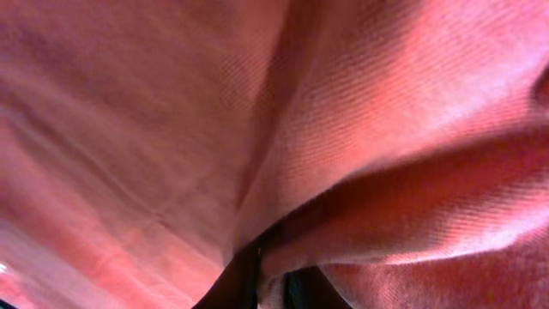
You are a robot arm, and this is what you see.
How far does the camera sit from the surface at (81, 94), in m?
0.080
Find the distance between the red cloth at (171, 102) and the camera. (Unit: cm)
7.1
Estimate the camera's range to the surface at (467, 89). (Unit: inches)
1.9
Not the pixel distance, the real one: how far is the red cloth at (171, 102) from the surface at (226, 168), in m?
0.023
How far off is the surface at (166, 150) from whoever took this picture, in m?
0.082
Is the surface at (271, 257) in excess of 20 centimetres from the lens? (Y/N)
N.
